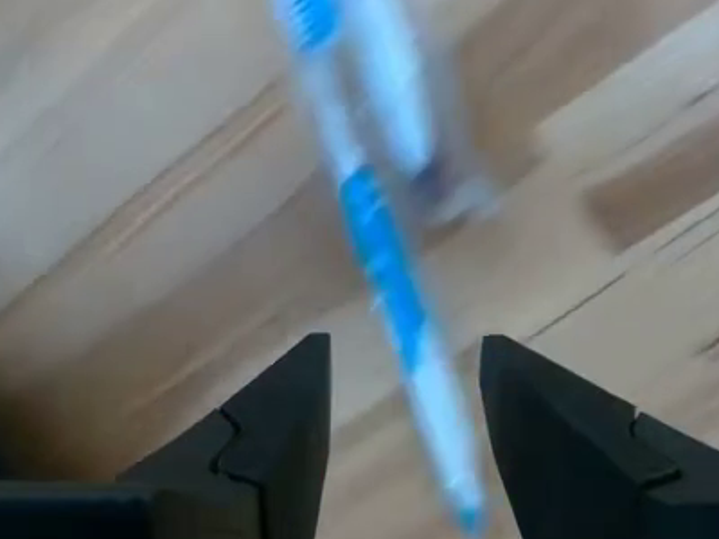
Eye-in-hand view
### What's the distance to the blue-and-white wrapped toothbrush at <372, 241> from the camera position? [mm]
Around 171 millimeters

### quick q: pixel <475, 338> under 110 millimeters from the cam?
No

### Could you tell me how far apart the blue-and-white wrapped toothbrush at <372, 241> and pixel <446, 423> really are? [mm]
Around 61 millimeters

### What's the depth to pixel <446, 423>? [mm]
Around 182 millimeters

### distance from camera to pixel <642, 338>? [mm]
Around 173 millimeters

### From the camera, how far is pixel <516, 70>? [mm]
Around 163 millimeters

### Could you estimate how far pixel <112, 254> is from the camera? [mm]
Around 191 millimeters

### How much is the distance from pixel <642, 338> to pixel <69, 9>? [mm]
Around 201 millimeters

